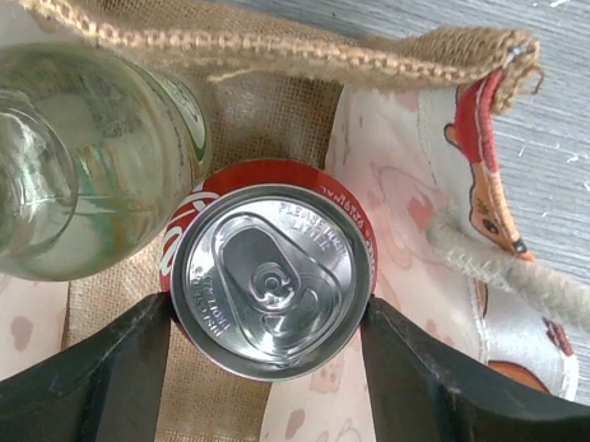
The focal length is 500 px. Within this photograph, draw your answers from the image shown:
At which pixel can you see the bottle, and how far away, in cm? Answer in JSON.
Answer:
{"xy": [63, 164], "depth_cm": 10.1}

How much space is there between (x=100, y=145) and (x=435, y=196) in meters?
0.08

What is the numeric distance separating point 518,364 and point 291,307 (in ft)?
0.19

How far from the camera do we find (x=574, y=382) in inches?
4.69

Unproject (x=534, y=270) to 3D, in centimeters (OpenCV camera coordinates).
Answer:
(4.5, 1.0, 9.6)

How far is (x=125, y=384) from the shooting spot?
0.10 meters

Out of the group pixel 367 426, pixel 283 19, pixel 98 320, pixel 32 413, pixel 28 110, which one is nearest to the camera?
pixel 32 413

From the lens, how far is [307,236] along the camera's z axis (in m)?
0.13

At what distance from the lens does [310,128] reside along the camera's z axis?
0.24m

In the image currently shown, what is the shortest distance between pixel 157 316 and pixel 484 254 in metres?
0.08

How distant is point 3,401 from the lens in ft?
0.23

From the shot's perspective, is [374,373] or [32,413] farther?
[374,373]

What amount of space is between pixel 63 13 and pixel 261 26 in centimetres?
15.1

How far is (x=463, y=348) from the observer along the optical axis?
5.40 inches

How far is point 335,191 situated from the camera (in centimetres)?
14.2

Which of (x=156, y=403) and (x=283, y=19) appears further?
(x=283, y=19)

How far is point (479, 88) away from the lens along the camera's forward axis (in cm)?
8.7

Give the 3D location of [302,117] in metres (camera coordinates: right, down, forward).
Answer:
(0.003, -0.048, 0.237)
